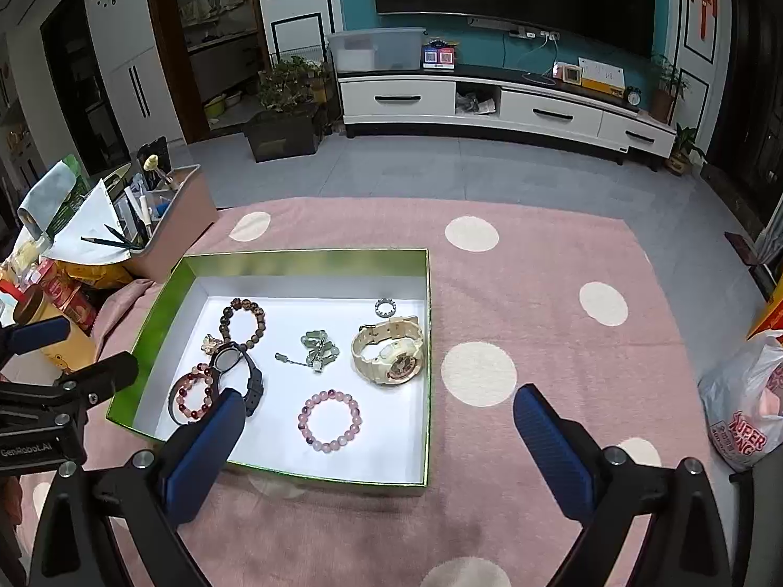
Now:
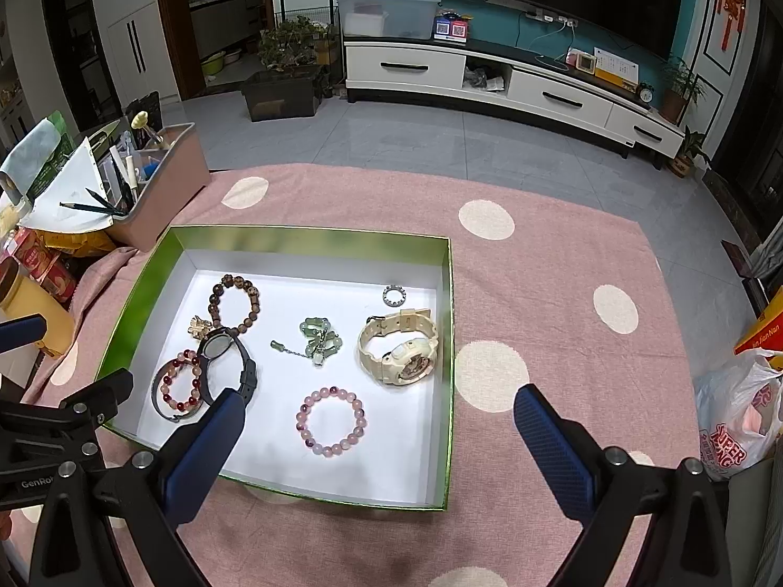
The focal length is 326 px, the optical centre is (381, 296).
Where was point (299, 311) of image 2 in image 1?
[300, 326]
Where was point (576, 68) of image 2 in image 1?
[563, 81]
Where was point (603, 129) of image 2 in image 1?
[596, 138]
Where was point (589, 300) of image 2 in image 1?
[575, 297]
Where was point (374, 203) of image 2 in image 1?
[367, 227]
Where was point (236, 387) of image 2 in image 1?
[242, 391]
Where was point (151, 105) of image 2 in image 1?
[159, 149]
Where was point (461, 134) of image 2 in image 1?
[458, 159]
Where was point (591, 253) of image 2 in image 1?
[576, 254]
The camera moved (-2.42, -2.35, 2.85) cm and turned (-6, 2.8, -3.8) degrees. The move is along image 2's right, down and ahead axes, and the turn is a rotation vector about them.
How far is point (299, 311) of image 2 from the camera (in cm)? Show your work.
Same point in image 1: (300, 326)
Lens distortion: small
Without the rotation = (300, 326) rotated by (6, -2.8, 3.8) degrees = (282, 286)
Disparity in y = 286 − 311 = -25 px
Pixels from centre = 286 − 296 = -10 px
Depth = (focal length × move down − pixels from centre × move ahead) / disparity = (326 × (-2.35) − (-10) × 2.85) / (-25) = (-766.1 − (-28.5)) / (-25) = -737.6 / (-25) = 29.5 cm
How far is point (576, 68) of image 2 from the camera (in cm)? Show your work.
Same point in image 1: (563, 81)
Lens distortion: too large to triangulate
Depth ≈ 123.5 cm
